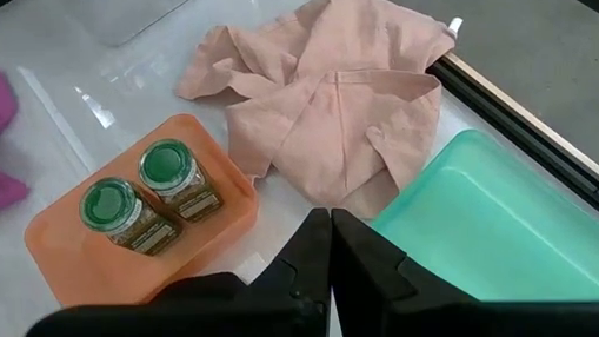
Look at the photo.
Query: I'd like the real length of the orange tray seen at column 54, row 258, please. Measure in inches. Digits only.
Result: 7.4
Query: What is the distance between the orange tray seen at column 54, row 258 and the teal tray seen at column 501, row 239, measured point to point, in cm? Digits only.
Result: 42.2
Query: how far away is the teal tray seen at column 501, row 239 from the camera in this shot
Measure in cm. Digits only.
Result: 37.0
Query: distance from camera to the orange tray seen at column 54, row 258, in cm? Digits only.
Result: 34.7
